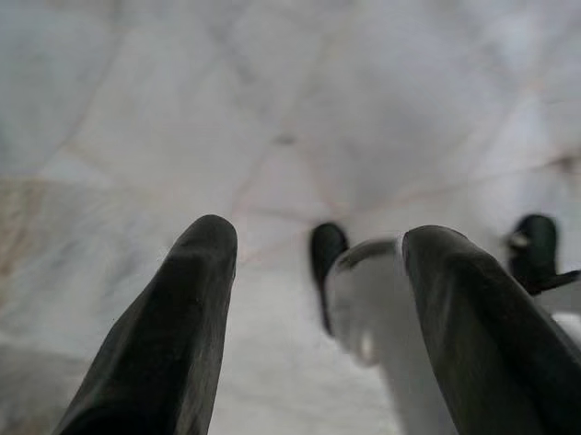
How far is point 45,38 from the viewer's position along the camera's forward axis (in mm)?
811

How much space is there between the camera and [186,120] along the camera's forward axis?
2.117 feet

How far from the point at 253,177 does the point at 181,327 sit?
588mm

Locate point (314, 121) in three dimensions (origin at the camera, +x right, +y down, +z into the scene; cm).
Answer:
(4.0, -16.2, 63.0)

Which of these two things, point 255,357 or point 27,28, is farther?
point 27,28

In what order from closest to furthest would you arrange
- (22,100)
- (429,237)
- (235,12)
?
(429,237), (235,12), (22,100)

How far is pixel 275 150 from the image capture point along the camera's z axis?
63.5 cm

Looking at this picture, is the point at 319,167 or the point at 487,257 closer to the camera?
the point at 487,257

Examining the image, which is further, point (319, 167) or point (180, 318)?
point (319, 167)

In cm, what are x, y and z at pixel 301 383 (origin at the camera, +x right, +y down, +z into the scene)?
(1.9, 28.6, 64.9)

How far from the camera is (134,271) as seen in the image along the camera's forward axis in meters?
0.661

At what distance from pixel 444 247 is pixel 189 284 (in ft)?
0.176

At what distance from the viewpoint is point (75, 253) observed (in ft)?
2.195

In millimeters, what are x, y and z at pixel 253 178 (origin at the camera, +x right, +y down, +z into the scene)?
(-63, -66, 639)

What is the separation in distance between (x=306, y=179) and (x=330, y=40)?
23.6 cm

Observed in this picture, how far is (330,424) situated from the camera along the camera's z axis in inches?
25.67

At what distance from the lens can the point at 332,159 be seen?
0.630 meters

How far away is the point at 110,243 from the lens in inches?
26.06

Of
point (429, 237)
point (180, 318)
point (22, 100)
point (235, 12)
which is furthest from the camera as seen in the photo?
point (22, 100)

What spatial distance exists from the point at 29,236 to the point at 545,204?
0.899m

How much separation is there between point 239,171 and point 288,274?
0.637ft

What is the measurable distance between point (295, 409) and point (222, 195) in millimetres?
394

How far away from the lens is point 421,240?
3.59 inches
